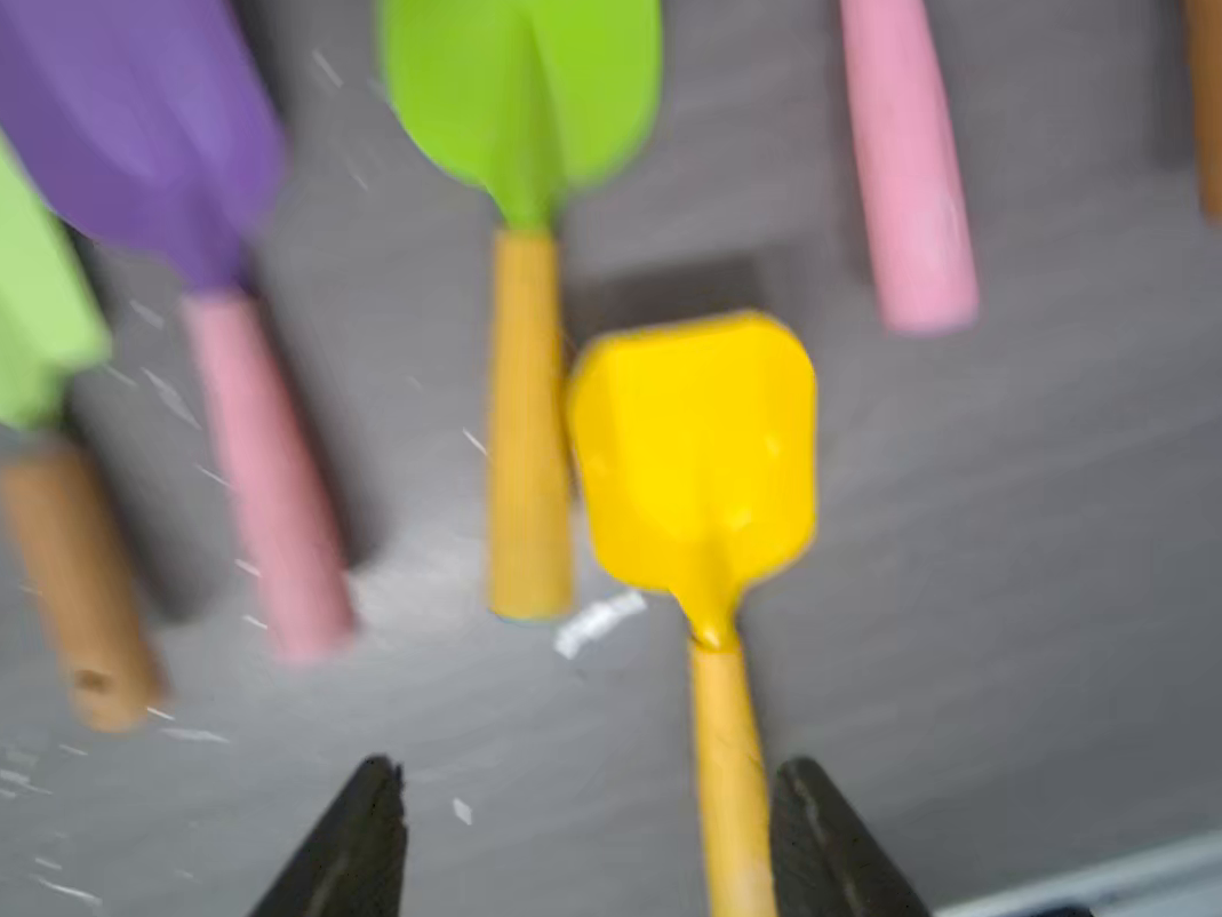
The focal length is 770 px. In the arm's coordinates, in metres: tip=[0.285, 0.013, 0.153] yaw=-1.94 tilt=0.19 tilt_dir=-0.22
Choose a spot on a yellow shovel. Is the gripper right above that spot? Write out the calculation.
Yellow shovel: at (694, 445)
Spot straight below the gripper: (619, 435)
Error right in the picture ~ 0.019 m
Error up in the picture ~ -0.003 m
Picture right, in the arm's axes = (cos(yaw), sin(yaw)) = (cos(-1.94), sin(-1.94)) = (-0.361, -0.933)
Picture up, in the arm's axes = (-sin(yaw), cos(yaw)) = (0.933, -0.361)
Move = error right * picture right + error up * picture up = 0.019 * (-0.361, -0.933) + (-0.003) * (0.933, -0.361) = (-0.010, -0.017) m
Target = tip + move = (0.285, 0.013) + (-0.010, -0.017) = (0.275, -0.004) m
Distance to move = sqrt((-0.010)**2 + (-0.017)**2) = 0.01972 m
Lined up (within 0.02 m)? 0.01972 < 0.02, so yes
